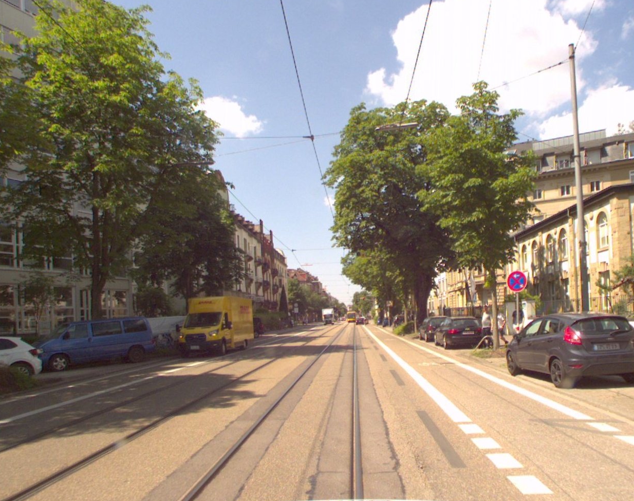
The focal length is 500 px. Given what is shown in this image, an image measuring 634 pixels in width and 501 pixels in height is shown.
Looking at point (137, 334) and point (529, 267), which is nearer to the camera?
point (137, 334)

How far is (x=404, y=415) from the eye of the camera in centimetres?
717

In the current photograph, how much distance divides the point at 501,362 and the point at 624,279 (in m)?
9.46

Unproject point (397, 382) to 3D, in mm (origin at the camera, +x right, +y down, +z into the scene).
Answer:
(1843, 2929, 10900)

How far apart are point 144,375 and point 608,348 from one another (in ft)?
41.4

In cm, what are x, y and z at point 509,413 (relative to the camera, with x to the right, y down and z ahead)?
(287, 238, 697)

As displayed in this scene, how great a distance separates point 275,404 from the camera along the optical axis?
28.8 feet

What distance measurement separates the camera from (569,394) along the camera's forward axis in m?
8.68

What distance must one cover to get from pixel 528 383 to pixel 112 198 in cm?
1624

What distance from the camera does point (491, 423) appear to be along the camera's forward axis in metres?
6.31

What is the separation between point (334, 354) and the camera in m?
19.9

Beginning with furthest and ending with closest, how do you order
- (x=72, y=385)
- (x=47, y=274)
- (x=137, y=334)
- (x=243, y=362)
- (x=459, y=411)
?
(x=47, y=274) → (x=137, y=334) → (x=243, y=362) → (x=72, y=385) → (x=459, y=411)

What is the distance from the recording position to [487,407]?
294 inches

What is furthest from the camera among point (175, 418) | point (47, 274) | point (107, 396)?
point (47, 274)

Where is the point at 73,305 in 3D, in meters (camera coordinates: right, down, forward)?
(-15.69, 3.67, 33.33)

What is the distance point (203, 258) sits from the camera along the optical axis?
3463cm

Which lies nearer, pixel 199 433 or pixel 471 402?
pixel 199 433

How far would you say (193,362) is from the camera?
64.0 ft

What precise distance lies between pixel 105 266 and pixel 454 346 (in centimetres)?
1661

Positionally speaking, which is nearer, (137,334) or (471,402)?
(471,402)

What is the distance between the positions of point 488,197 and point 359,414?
1197 cm

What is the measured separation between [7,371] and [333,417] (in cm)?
1007

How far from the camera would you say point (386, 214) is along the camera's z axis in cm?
3457
